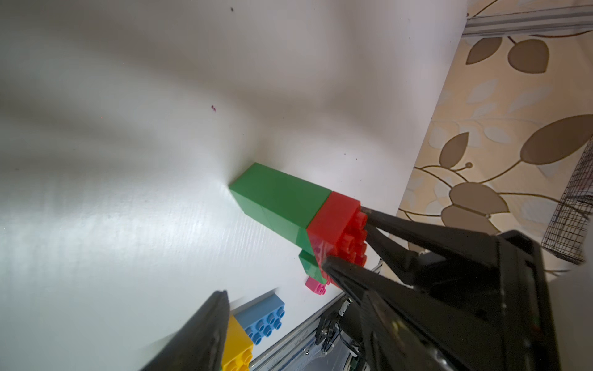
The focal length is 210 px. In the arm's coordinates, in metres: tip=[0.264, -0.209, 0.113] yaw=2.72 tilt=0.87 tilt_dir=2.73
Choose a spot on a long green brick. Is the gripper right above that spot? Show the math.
Long green brick: at (289, 197)
Going straight down, the gripper lands at: (196, 220)
Offset right in the image ≈ 0.045 m
Offset up in the image ≈ 0.016 m
Image right, in the arm's axes = (cos(yaw), sin(yaw)) = (cos(2.72), sin(2.72)) = (-0.912, 0.409)
Image up, in the arm's axes = (-sin(yaw), cos(yaw)) = (-0.409, -0.912)
Move = offset right · image right + offset up · image up = 0.045 · (-0.912, 0.409) + 0.016 · (-0.409, -0.912) = (-0.048, 0.004) m
Target = tip + move = (0.264, -0.209) + (-0.048, 0.004) = (0.216, -0.205) m
Length of the move = √((-0.048)² + 0.004²) = 0.048 m
Lined up (within 0.02 m)? 0.048 ≥ 0.02, so no
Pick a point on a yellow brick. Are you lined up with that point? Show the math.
Yellow brick: at (237, 344)
Going straight down, the gripper lands at: (196, 220)
Offset right in the image ≈ -0.001 m
Offset up in the image ≈ -0.115 m
Image right, in the arm's axes = (cos(yaw), sin(yaw)) = (cos(2.72), sin(2.72)) = (-0.912, 0.409)
Image up, in the arm's axes = (-sin(yaw), cos(yaw)) = (-0.409, -0.912)
Move = offset right · image right + offset up · image up = -0.001 · (-0.912, 0.409) + (-0.115) · (-0.409, -0.912) = (0.048, 0.104) m
Target = tip + move = (0.264, -0.209) + (0.048, 0.104) = (0.312, -0.105) m
Length of the move = √(0.048² + 0.104²) = 0.115 m
Lined up (within 0.02 m)? 0.115 ≥ 0.02, so no
